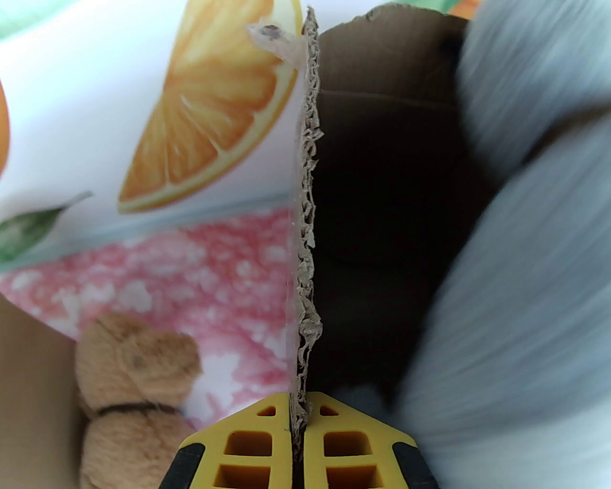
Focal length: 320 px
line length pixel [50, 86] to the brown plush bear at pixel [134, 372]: 265 mm
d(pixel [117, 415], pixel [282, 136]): 330 mm
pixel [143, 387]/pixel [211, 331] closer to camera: Pixel [143, 387]
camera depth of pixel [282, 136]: 357 mm
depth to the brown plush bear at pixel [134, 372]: 211 mm
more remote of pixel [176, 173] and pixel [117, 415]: Pixel [176, 173]
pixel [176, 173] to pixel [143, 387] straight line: 246 mm
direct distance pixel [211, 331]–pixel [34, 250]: 317 mm
